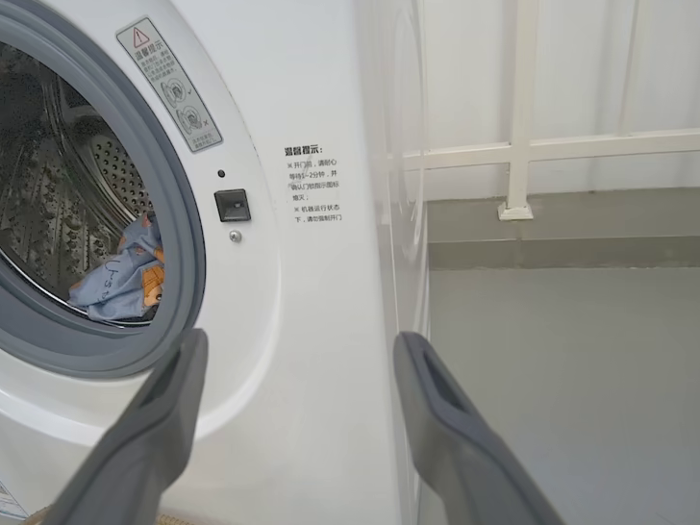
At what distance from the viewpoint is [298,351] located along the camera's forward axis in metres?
0.323

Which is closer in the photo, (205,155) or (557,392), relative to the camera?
(205,155)

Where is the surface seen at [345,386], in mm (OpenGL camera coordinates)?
(-2, -87, -330)

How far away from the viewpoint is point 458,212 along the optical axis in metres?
1.045

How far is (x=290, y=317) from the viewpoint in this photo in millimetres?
311

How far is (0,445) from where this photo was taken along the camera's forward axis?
47.2cm

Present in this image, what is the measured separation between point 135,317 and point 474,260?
70.3 cm

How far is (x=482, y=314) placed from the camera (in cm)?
88.9

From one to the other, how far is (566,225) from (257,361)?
2.788ft

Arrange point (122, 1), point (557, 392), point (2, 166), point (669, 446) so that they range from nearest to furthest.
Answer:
point (122, 1) < point (2, 166) < point (669, 446) < point (557, 392)

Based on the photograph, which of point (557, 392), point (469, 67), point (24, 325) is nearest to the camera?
point (24, 325)

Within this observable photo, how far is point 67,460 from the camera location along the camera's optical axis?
45.3cm

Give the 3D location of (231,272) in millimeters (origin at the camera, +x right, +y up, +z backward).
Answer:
(-81, -7, -322)

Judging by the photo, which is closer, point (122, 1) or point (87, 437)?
point (122, 1)

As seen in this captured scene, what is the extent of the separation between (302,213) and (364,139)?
5.5cm

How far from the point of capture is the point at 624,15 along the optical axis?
865 millimetres

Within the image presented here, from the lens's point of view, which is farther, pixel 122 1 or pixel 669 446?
pixel 669 446

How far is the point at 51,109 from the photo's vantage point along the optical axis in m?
0.583

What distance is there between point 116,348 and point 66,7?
289 millimetres

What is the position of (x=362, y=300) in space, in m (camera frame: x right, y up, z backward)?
(0.009, -0.024, -0.295)

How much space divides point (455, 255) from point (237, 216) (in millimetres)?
737

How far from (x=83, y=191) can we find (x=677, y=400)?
886 millimetres

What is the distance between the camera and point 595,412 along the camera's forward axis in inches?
27.04
